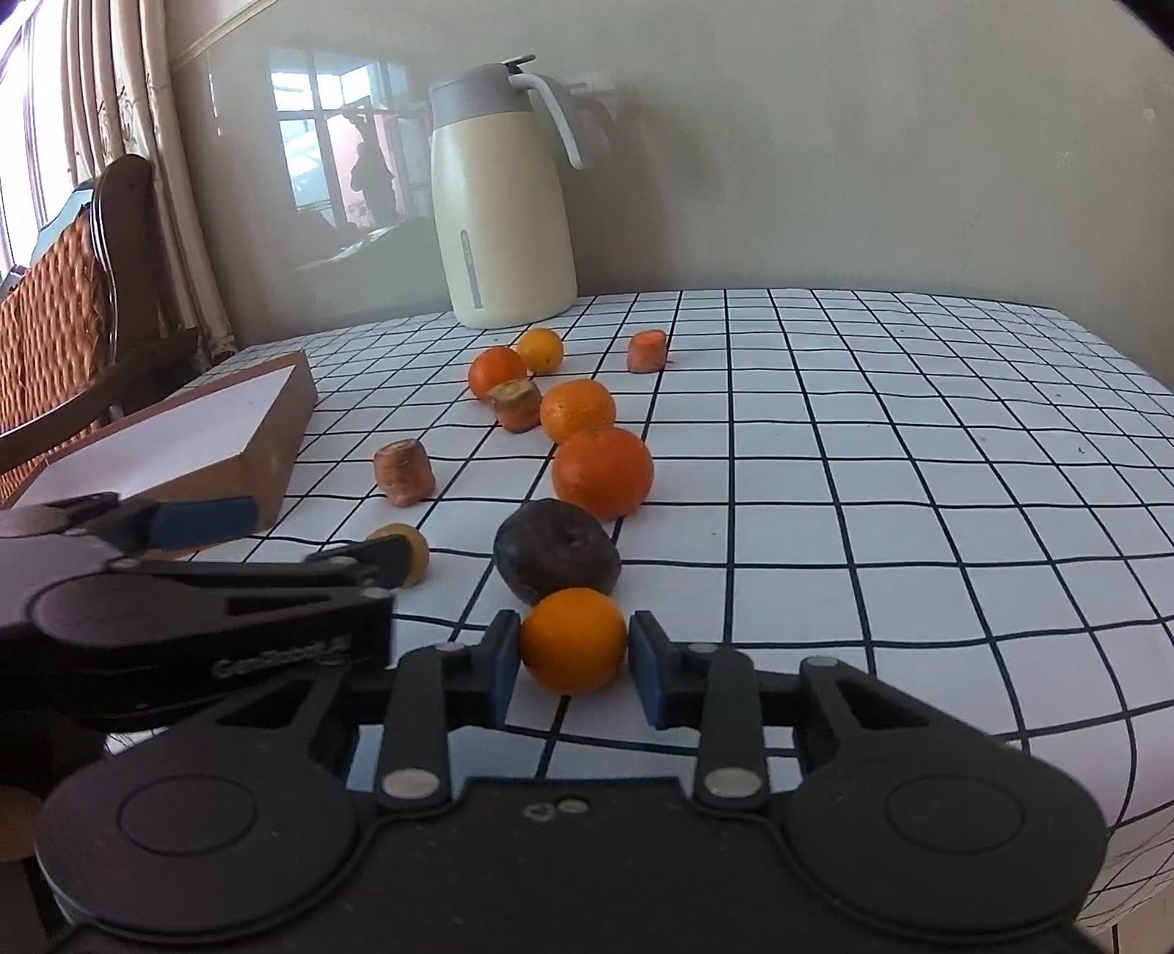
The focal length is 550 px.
Question: To blur out the brown carrot stump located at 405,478 for privacy, which half of the image can stay sharp, right or left?
Answer: Right.

Question: With y growing downward, would a filter keeping objects whose y is smaller than the y of the brown carrot stump keep the cream thermos jug?
Answer: Yes.

Question: If a scanner read this picture from top to bottom, which of the brown carrot stump or the cream thermos jug would get scanned first?
Answer: The cream thermos jug.

Question: Suppose the dark round fruit located at 548,548 and the cream thermos jug traded spots. Would the dark round fruit located at 548,548 then be nearer the camera than the cream thermos jug?
Answer: No.

